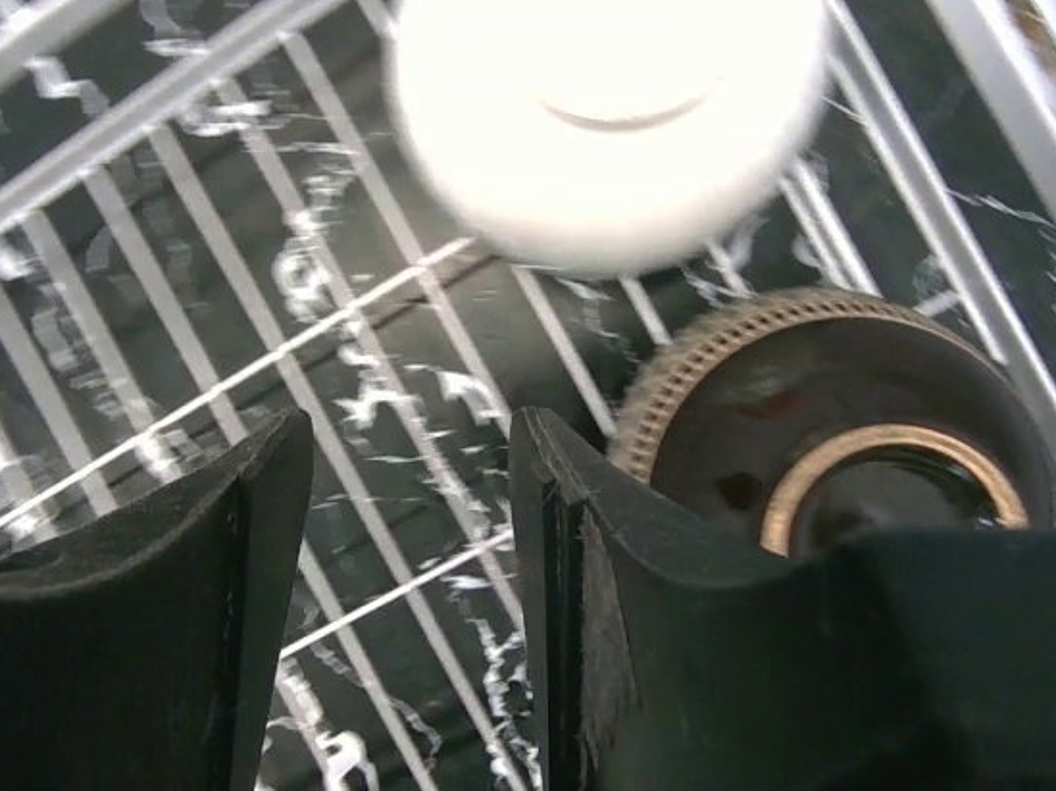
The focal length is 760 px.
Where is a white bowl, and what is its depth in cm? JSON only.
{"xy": [606, 54], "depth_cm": 15.5}
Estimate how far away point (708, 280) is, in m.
0.262
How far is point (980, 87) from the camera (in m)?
0.249
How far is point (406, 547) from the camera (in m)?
0.282
